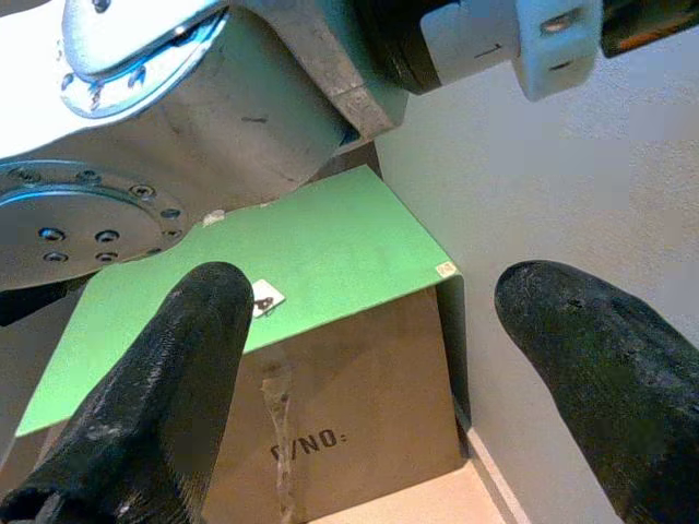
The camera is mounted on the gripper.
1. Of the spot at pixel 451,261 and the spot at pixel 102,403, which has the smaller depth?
The spot at pixel 102,403.
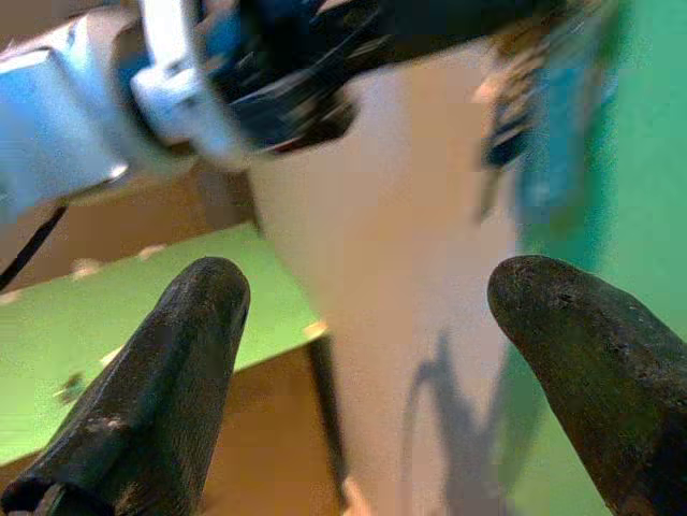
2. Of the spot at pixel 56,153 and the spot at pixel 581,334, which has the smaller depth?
The spot at pixel 581,334.
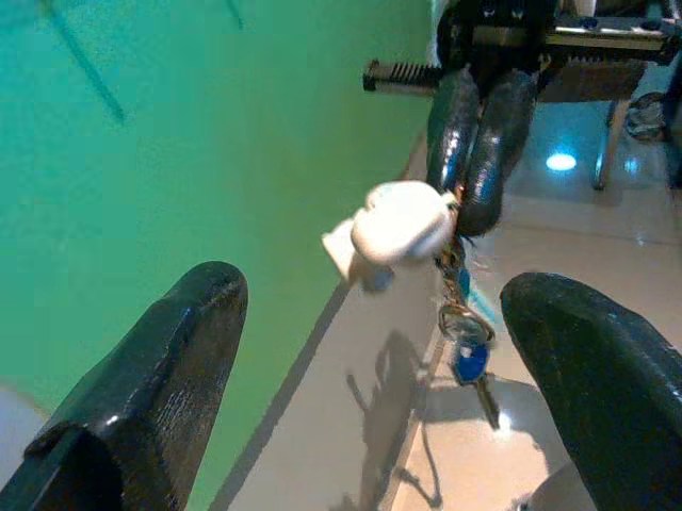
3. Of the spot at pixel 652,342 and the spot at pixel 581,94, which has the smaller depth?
The spot at pixel 652,342.
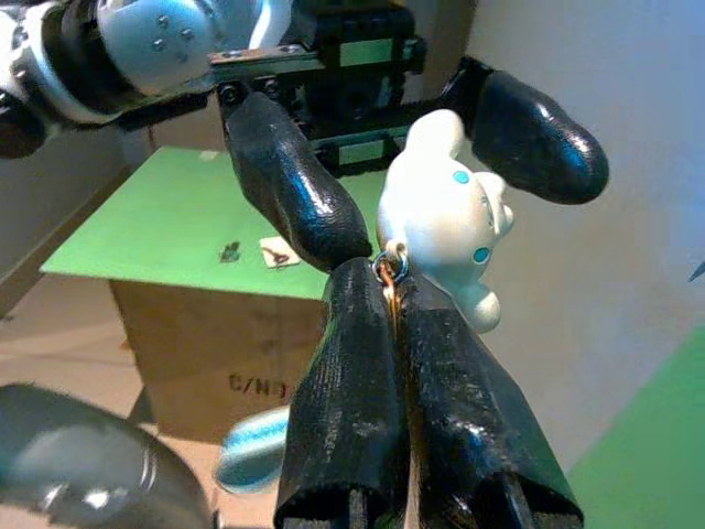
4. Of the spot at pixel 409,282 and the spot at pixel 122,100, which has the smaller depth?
The spot at pixel 409,282.
